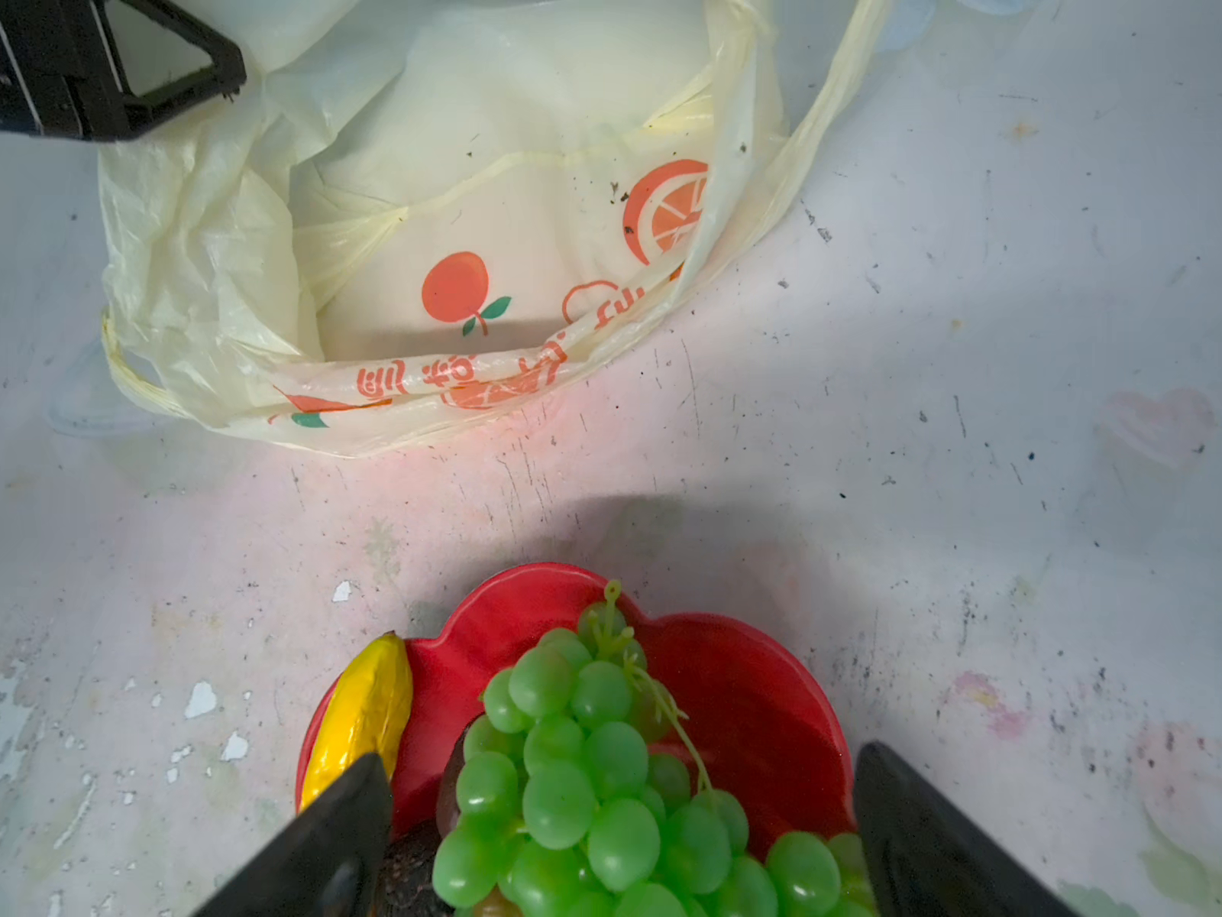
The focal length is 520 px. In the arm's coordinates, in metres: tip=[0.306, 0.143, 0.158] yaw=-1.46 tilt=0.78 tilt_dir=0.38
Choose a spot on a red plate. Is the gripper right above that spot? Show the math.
Red plate: at (764, 727)
Going straight down, the gripper lands at: (664, 720)
Offset right in the image ≈ 0.029 m
Offset up in the image ≈ -0.008 m
Image right, in the arm's axes = (cos(yaw), sin(yaw)) = (cos(-1.46), sin(-1.46)) = (0.111, -0.994)
Image up, in the arm's axes = (-sin(yaw), cos(yaw)) = (0.994, 0.111)
Move = offset right * image right + offset up * image up = 0.029 * (0.111, -0.994) + (-0.008) * (0.994, 0.111) = (-0.005, -0.030) m
Goal = tip + move = (0.306, 0.143) + (-0.005, -0.030) = (0.301, 0.113) m
Distance to move = sqrt((-0.005)^2 + (-0.030)^2) = 0.030 m
Lined up (within 0.02 m)? 0.030 >= 0.02, so no
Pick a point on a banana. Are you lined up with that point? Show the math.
Banana: at (366, 714)
Going straight down, the gripper lands at: (664, 720)
Offset right in the image ≈ -0.115 m
Offset up in the image ≈ -0.004 m
Image right, in the arm's axes = (cos(yaw), sin(yaw)) = (cos(-1.46), sin(-1.46)) = (0.111, -0.994)
Image up, in the arm's axes = (-sin(yaw), cos(yaw)) = (0.994, 0.111)
Move = offset right * image right + offset up * image up = -0.115 * (0.111, -0.994) + (-0.004) * (0.994, 0.111) = (-0.017, 0.114) m
Goal = tip + move = (0.306, 0.143) + (-0.017, 0.114) = (0.289, 0.257) m
Distance to move = sqrt((-0.017)^2 + 0.114^2) = 0.115 m
Lined up (within 0.02 m)? 0.115 >= 0.02, so no
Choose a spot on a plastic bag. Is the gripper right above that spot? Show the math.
Plastic bag: at (473, 183)
Going straight down, the gripper lands at: (664, 720)
Offset right in the image ≈ -0.125 m
Offset up in the image ≈ 0.283 m
Image right, in the arm's axes = (cos(yaw), sin(yaw)) = (cos(-1.46), sin(-1.46)) = (0.111, -0.994)
Image up, in the arm's axes = (-sin(yaw), cos(yaw)) = (0.994, 0.111)
Move = offset right * image right + offset up * image up = -0.125 * (0.111, -0.994) + 0.283 * (0.994, 0.111) = (0.267, 0.156) m
Goal = tip + move = (0.306, 0.143) + (0.267, 0.156) = (0.573, 0.299) m
Distance to move = sqrt(0.267^2 + 0.156^2) = 0.309 m
Lined up (within 0.02 m)? 0.309 >= 0.02, so no
